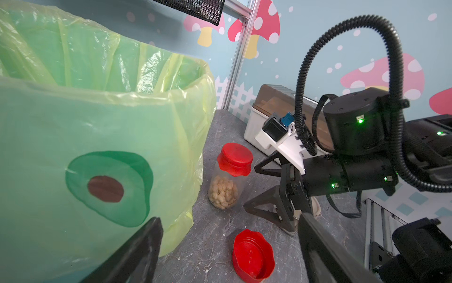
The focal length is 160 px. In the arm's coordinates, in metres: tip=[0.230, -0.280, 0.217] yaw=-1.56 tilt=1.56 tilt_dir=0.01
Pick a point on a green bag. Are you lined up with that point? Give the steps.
Green bag: pixel (107, 103)
Where the gripper would land if it went straight down: below the picture
Gap right in the picture ≈ -0.071 m
Gap up in the picture ≈ 0.007 m
Picture right, in the arm's axes = (cos(yaw), sin(yaw)) = (cos(-1.56), sin(-1.56)) = (0.011, -1.000)
Picture up, in the arm's axes = (-sin(yaw), cos(yaw)) = (1.000, 0.011)
Move = gap right × picture right + gap up × picture up = -0.071 × (0.011, -1.000) + 0.007 × (1.000, 0.011) = (0.006, 0.071) m
Target = tip + move = (0.230, -0.280) + (0.006, 0.071) = (0.236, -0.209) m
Distance to move = √(0.006² + 0.071²) = 0.071 m
Lined up (within 0.02 m)? 0.071 ≥ 0.02, so no
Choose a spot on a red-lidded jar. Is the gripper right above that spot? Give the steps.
Red-lidded jar: pixel (234, 159)
Where the gripper would land if it went straight down: below the picture
Gap right in the picture ≈ 0.034 m
Gap up in the picture ≈ 0.181 m
Picture right, in the arm's axes = (cos(yaw), sin(yaw)) = (cos(-1.56), sin(-1.56)) = (0.011, -1.000)
Picture up, in the arm's axes = (-sin(yaw), cos(yaw)) = (1.000, 0.011)
Move = gap right × picture right + gap up × picture up = 0.034 × (0.011, -1.000) + 0.181 × (1.000, 0.011) = (0.181, -0.032) m
Target = tip + move = (0.230, -0.280) + (0.181, -0.032) = (0.411, -0.312) m
Distance to move = √(0.181² + (-0.032)²) = 0.184 m
Lined up (within 0.02 m)? 0.184 ≥ 0.02, so no
